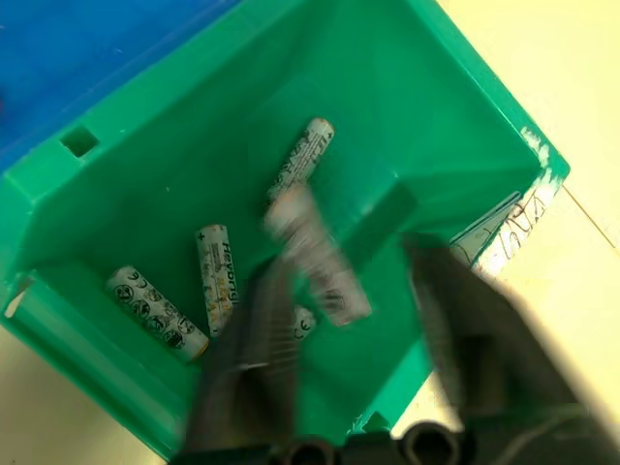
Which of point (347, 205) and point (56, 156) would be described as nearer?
point (56, 156)

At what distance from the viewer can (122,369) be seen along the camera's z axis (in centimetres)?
12.5

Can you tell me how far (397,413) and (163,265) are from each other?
0.122 meters

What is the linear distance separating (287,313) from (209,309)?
0.352ft

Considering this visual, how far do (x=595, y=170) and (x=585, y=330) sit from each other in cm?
12.7

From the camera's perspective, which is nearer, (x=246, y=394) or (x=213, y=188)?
(x=246, y=394)

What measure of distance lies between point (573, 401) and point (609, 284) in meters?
0.311

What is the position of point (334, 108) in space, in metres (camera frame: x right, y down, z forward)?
(0.017, -0.072, 0.219)

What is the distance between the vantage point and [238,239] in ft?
0.645

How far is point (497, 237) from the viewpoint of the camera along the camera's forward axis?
0.148 m

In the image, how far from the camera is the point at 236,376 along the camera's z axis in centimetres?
6.8

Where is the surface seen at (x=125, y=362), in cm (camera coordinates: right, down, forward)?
(-5.9, 4.3, 12.5)

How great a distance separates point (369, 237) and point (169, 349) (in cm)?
12.5

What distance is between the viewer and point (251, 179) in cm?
20.1

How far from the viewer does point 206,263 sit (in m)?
0.184

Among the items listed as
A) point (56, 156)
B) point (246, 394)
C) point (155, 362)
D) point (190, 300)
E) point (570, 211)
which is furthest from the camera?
point (570, 211)

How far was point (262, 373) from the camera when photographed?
7.0 centimetres

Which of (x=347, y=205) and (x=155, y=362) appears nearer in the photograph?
(x=155, y=362)

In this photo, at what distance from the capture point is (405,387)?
130 millimetres

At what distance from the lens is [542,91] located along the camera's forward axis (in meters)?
0.284

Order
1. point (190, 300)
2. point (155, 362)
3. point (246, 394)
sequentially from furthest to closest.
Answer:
point (190, 300) > point (155, 362) > point (246, 394)

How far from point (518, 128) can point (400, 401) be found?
0.116 m

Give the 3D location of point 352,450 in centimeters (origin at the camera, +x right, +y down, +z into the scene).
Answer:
(0.7, 3.3, 5.8)
